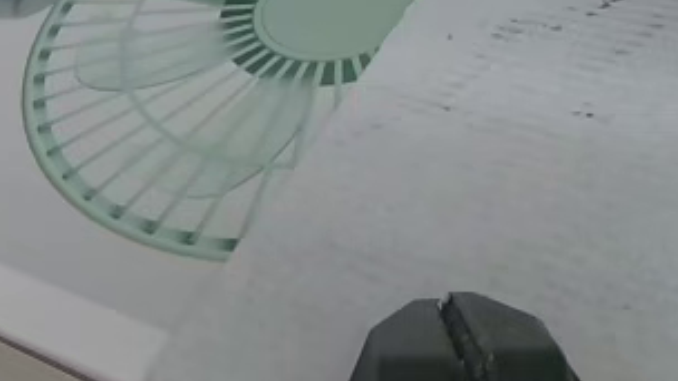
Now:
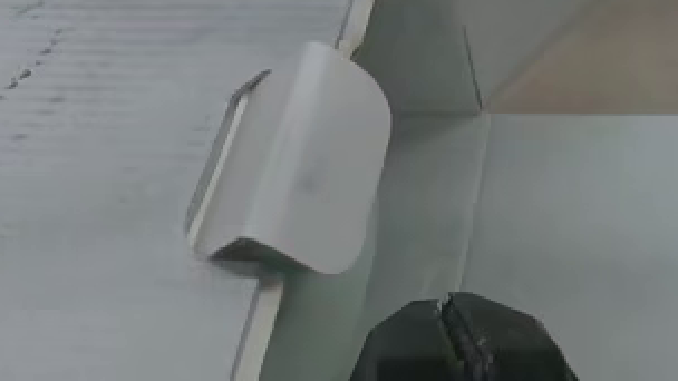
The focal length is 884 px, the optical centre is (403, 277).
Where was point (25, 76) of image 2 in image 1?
[618, 0]
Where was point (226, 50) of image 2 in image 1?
out of view
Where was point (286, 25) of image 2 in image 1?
out of view
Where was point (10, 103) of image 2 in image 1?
[604, 21]
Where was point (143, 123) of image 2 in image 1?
out of view
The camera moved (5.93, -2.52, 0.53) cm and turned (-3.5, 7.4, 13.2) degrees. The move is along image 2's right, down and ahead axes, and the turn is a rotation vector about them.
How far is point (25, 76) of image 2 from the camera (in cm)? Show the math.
Same point in image 1: (618, 0)
Lens distortion: small
Corrected for the turn = (618, 0) rotated by (3.5, -7.4, -13.2) degrees = (430, -84)
Shift in x = 430 - 25 = 405 px
Pixels from centre = 430 - 403 = 27 px
Depth = (focal length * move right - pixels from centre * move ahead) / shift = (884 * 5.93 - 27 * 0.53) / 405 = (5242.12 - 14.31) / 405 = 5227.81 / 405 = 12.9 cm
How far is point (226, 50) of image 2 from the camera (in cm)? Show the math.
Same point in image 1: out of view, so can't triangulate
Estimated depth ≈ 12.3 cm
